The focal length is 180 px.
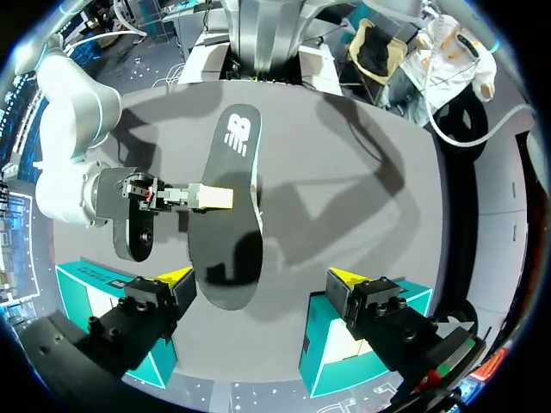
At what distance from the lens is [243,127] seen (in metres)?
0.218

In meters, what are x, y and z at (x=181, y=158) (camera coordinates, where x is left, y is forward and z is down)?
(0.231, 0.429, -0.124)

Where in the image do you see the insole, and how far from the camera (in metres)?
(225, 237), 0.202 metres

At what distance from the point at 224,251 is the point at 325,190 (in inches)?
13.49

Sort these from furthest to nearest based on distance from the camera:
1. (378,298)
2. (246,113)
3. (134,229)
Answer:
(246,113) → (134,229) → (378,298)

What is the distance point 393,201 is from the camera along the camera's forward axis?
19.28 inches

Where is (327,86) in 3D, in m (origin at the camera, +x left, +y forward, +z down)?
(-0.296, 0.744, -0.605)

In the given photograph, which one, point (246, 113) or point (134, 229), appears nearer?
point (134, 229)

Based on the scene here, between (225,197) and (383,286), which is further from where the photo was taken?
(225,197)

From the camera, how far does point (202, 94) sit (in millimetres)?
451

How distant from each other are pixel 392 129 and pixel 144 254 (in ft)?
2.558

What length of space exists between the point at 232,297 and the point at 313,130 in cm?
46.2

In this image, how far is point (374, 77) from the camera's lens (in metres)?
1.081

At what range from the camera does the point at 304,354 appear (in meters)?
0.393

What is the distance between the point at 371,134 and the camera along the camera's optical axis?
1.647ft

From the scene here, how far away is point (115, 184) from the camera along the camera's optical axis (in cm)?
15.5

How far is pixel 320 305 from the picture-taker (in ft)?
1.253

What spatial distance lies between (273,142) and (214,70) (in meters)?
0.614
